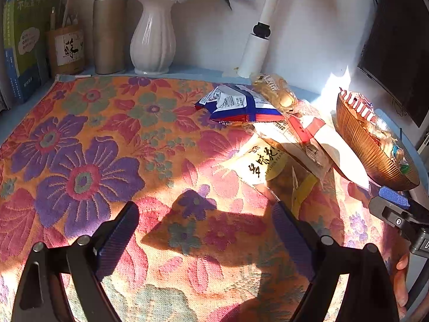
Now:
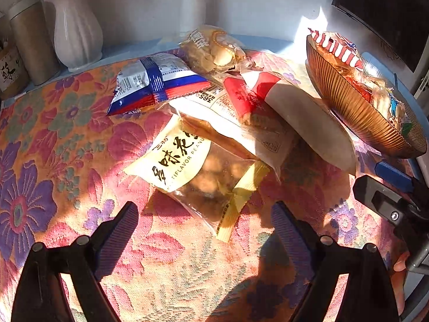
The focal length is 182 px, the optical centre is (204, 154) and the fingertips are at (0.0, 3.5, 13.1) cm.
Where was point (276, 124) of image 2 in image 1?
[321, 153]
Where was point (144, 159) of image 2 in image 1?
[242, 158]
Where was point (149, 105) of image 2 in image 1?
[241, 121]
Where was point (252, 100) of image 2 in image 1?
[308, 135]
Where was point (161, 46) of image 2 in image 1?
[227, 79]
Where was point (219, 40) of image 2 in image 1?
[284, 87]
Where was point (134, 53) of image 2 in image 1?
[207, 77]
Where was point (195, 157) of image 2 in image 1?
[278, 163]
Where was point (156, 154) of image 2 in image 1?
[253, 155]
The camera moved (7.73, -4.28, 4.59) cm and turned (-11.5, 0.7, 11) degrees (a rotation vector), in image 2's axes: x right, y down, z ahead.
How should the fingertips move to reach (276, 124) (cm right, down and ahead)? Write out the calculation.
Same point in image 1: (321, 153)
Lens distortion: too large to triangulate
Estimated depth ≈ 14.4 cm
Right of the camera ≈ 6.1 cm
Down from the camera ≈ -2.5 cm
From the fingertips = (right, down, depth) - fingertips = (6.1, -2.5, 14.4) - (0.0, 3.5, 13.1) = (6.1, -6.0, 1.3) cm
Between the fingers? no
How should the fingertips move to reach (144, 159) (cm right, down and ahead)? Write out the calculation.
Same point in image 1: (242, 158)
Lens distortion: small
With the camera's turn undone = (242, 158) rotated by (11.5, -0.7, -11) degrees = (237, 114)
Shift in x = 237 - 144 = 93 px
Pixels from centre = 237 - 204 = 33 px
Depth = (focal length * move right - pixels from centre * move ahead) / shift = (182 * 7.73 - 33 * 4.59) / 93 = (1406.86 - 151.47) / 93 = 1255.39 / 93 = 13.5 cm
Right of the camera ≈ -4.7 cm
Down from the camera ≈ 0.4 cm
From the fingertips = (right, down, depth) - fingertips = (-4.7, 0.4, 13.5) - (0.0, 3.5, 13.1) = (-4.7, -3.1, 0.4) cm
Between the fingers? no
